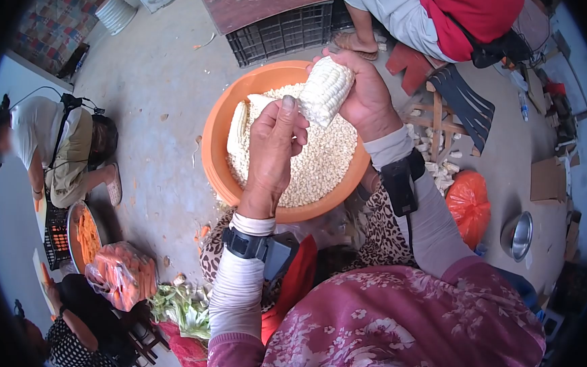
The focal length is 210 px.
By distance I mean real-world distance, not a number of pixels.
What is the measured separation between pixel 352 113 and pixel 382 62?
786mm

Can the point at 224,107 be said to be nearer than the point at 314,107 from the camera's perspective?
No

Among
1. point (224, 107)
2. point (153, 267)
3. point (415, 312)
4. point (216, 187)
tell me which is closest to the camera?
point (415, 312)

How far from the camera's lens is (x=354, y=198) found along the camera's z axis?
746 mm

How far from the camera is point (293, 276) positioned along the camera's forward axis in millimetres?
402

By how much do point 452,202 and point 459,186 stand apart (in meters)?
0.07

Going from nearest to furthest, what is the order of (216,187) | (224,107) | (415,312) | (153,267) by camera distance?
(415,312) < (216,187) < (224,107) < (153,267)

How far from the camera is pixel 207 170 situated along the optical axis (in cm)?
56.0

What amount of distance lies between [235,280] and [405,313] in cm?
22.0

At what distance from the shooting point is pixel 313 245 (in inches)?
22.83

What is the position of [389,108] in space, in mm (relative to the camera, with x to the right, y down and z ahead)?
(117, -91, 222)

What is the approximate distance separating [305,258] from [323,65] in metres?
0.43

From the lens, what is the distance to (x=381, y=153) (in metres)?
0.25

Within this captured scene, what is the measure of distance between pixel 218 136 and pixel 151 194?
19.70 inches

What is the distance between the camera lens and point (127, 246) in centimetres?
69.3

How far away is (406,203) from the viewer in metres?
0.22

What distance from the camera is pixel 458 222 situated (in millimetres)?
638

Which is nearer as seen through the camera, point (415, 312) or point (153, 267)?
point (415, 312)

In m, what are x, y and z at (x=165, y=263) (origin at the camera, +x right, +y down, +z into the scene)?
(-0.579, 0.367, 0.756)

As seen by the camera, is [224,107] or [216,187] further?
[224,107]

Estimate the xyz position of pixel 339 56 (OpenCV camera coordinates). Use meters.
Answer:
(0.054, -0.150, 0.207)

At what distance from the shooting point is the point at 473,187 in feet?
2.03

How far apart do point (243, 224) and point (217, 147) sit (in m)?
0.42
